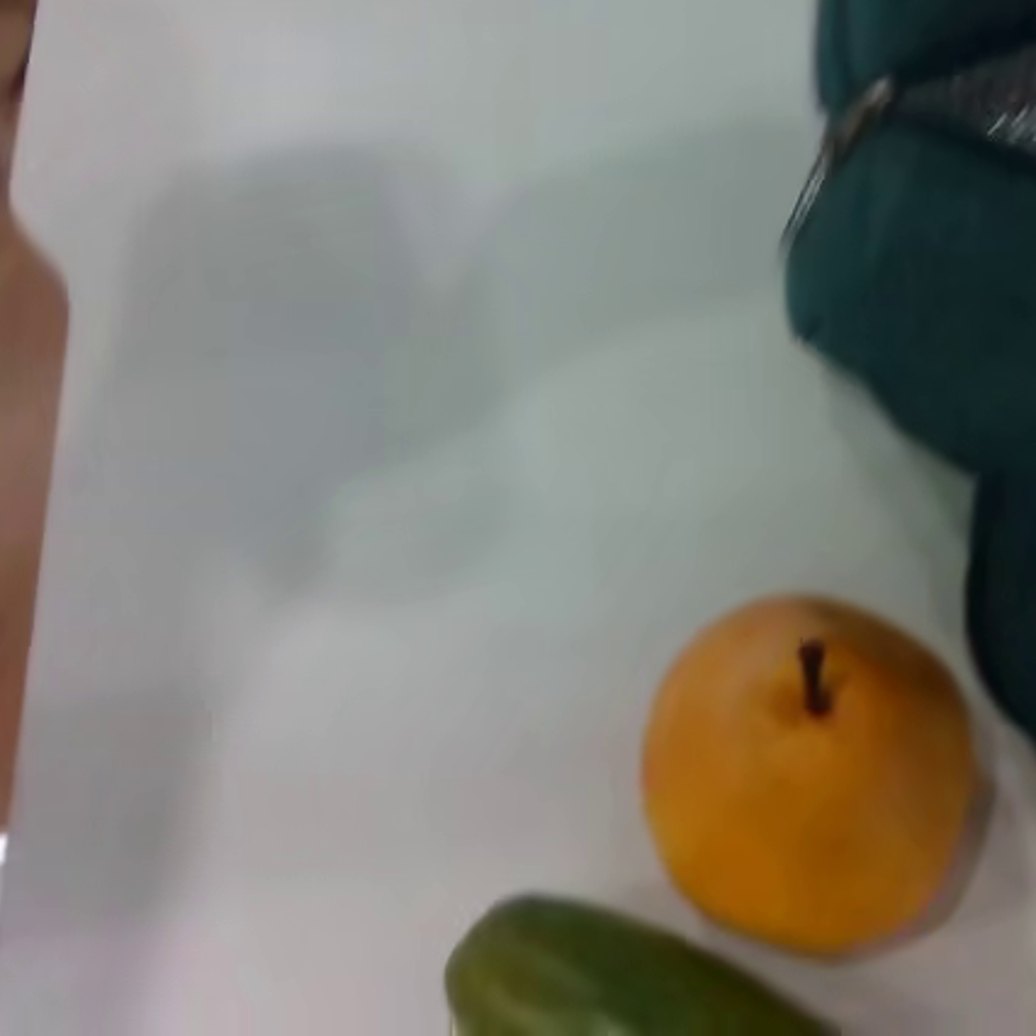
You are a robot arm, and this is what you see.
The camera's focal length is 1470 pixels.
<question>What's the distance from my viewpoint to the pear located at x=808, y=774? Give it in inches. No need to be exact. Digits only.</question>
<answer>11</answer>
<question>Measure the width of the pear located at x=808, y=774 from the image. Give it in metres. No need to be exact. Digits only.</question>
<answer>0.07</answer>
